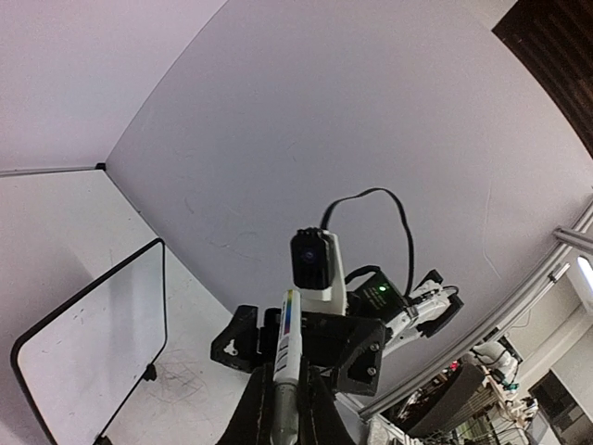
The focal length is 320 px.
1. please estimate depth for the point at (x=132, y=94)
A rough figure will do.
approximately 0.71 metres
2. please estimate depth for the point at (x=195, y=379)
A rough figure will do.
approximately 0.52 metres
3. please estimate depth for the point at (x=37, y=389)
A rough figure will do.
approximately 0.19 metres
